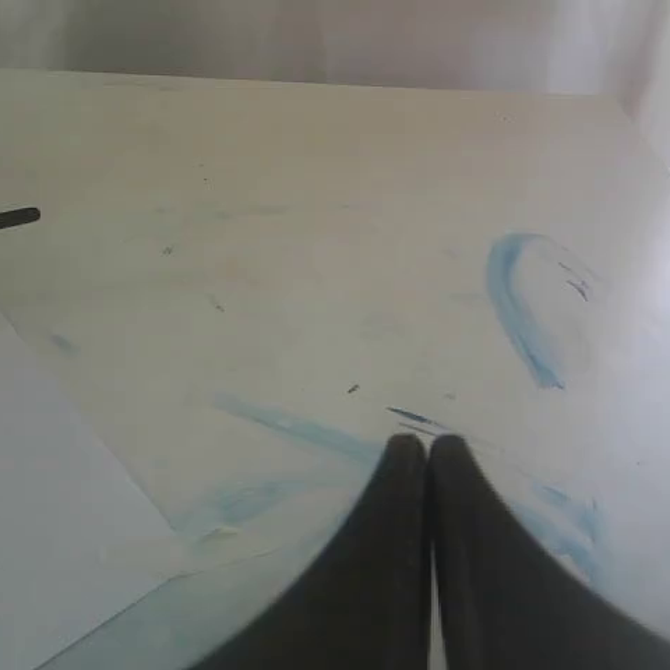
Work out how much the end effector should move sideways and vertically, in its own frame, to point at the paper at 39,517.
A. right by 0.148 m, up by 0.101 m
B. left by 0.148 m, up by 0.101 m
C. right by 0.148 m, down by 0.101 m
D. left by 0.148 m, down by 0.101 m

D

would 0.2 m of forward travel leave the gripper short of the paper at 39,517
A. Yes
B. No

B

